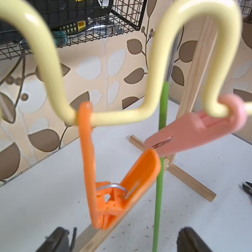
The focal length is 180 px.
How far left/right must the TCP travel to sit in line with the pink end clip at 195,128? Report lengths in centimeters.
3.3cm right

By how much should the gripper move forward to bring its tips level with the pink end clip at 195,128? Report lengths in centimeters.
1.2cm

To line the tool tip up with the pink end clip at 195,128, do you move up or down in the image?
up

